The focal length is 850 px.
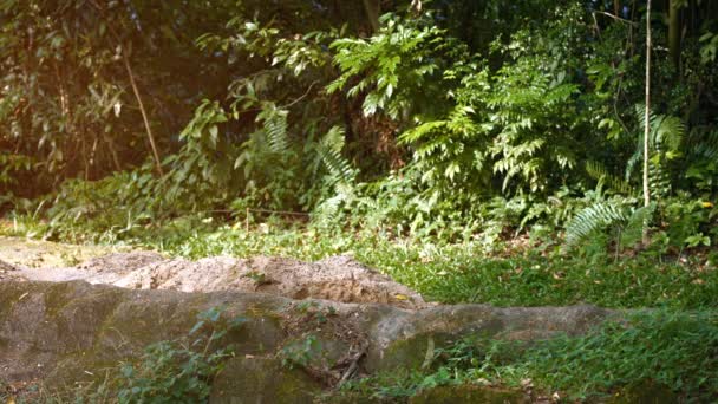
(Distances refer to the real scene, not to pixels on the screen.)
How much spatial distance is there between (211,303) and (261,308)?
1.05 feet

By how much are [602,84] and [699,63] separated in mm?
859

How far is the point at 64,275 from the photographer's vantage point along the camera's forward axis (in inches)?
257

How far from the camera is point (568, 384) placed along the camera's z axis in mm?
3219

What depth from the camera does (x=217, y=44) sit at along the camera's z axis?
9727 millimetres

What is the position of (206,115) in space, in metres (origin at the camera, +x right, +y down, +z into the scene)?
(-1.68, -0.95, 9.36)

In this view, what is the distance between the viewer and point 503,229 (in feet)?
25.5

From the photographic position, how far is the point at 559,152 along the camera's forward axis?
760cm

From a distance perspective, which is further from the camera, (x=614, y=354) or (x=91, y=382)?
(x=91, y=382)

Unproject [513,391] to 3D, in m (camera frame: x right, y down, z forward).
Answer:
(0.57, 0.70, 3.16)

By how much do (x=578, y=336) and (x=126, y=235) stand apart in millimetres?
6642

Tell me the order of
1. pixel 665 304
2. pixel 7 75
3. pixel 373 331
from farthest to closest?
pixel 7 75
pixel 665 304
pixel 373 331

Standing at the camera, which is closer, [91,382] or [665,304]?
[91,382]

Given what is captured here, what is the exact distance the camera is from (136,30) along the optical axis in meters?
10.7

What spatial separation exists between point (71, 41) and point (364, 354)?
8.10 m

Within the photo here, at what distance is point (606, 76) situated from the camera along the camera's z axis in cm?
752

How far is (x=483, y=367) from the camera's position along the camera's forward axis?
351 centimetres

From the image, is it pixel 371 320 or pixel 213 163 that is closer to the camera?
pixel 371 320

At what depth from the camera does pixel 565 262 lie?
6.66 meters

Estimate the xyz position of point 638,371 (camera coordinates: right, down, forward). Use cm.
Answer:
(102, 62, 313)

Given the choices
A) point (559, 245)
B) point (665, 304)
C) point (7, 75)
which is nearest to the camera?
point (665, 304)

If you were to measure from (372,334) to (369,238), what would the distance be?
13.0 ft

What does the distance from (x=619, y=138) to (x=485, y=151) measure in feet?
3.90
